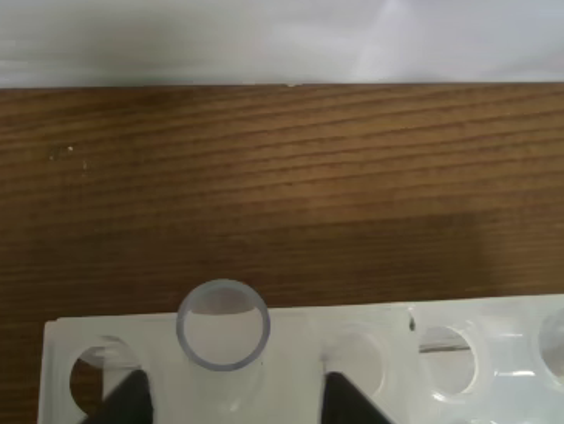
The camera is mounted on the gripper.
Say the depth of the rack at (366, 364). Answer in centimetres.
Approximately 13.0 centimetres.
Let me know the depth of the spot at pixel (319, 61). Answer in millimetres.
Approximately 263 millimetres.
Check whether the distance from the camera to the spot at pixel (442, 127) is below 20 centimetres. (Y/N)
N
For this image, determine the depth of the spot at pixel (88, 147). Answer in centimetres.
Roughly 24.2 centimetres from the viewpoint.
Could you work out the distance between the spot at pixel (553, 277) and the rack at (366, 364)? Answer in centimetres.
Best guess: 16.3 centimetres.
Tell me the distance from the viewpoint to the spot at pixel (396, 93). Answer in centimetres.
Roughly 28.5 centimetres.
